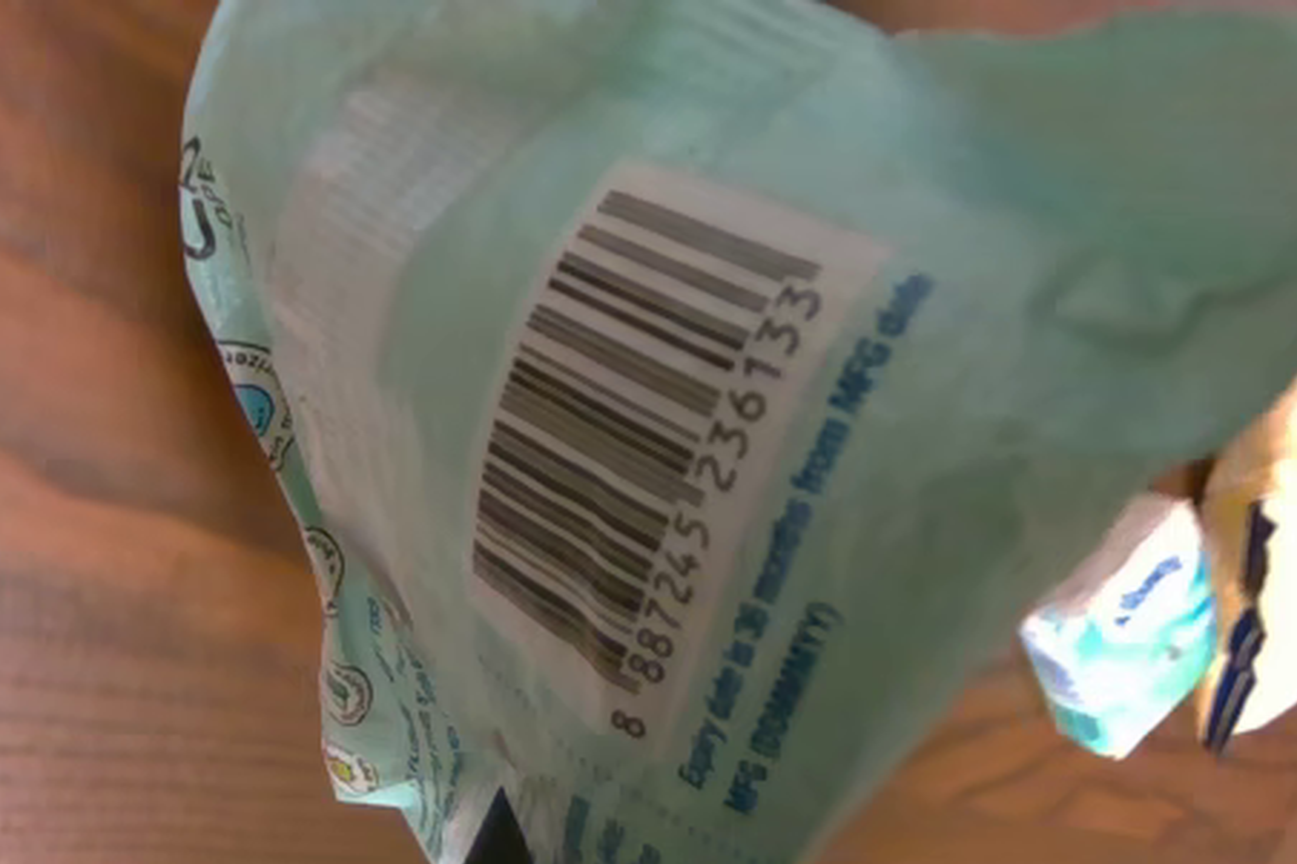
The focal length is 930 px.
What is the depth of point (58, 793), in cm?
14.2
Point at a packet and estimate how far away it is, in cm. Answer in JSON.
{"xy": [1117, 632], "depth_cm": 26.7}
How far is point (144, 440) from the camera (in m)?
0.14
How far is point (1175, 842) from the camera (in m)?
0.42
